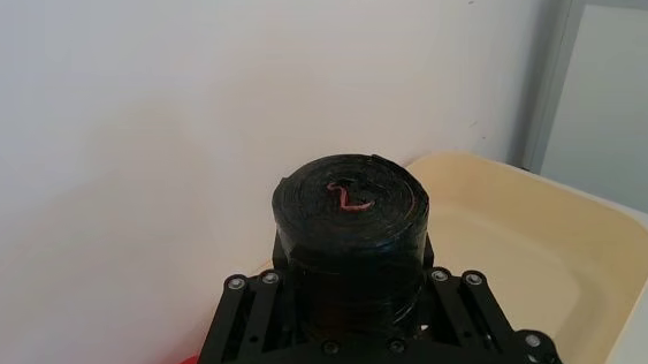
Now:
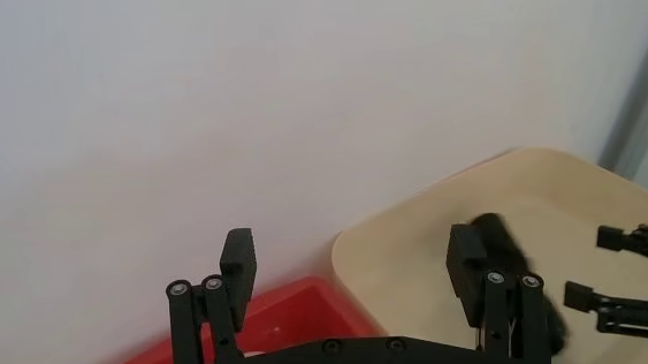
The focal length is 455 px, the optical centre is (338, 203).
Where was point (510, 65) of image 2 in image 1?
[387, 73]
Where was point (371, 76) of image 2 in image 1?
[213, 114]
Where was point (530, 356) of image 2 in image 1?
on the gripper
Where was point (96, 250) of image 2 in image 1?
out of view
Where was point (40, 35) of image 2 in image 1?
out of view
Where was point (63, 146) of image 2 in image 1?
out of view
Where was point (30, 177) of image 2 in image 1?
out of view
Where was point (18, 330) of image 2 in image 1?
out of view
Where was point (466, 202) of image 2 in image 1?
hidden
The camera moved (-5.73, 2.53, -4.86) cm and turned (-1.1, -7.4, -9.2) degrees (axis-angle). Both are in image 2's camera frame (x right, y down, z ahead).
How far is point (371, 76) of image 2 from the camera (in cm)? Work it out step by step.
In image 1: (213, 114)
Lens distortion: small
Corrected for the turn = (213, 114) rotated by (1.1, 7.4, 9.2) degrees = (290, 93)
Parallax in x = 290 − 371 = -81 px
Pixels from centre = 290 − 338 = -48 px
Depth = (focal length × move right − pixels from centre × move ahead) / parallax = (455 × (-5.73) − (-48) × (-4.86)) / (-81) = (-2607.15 − 233.28) / (-81) = -2840.43 / (-81) = 35.1 cm
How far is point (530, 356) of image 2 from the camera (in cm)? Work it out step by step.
In image 1: it moves with the camera, so can't triangulate
Depth ≈ 12.7 cm
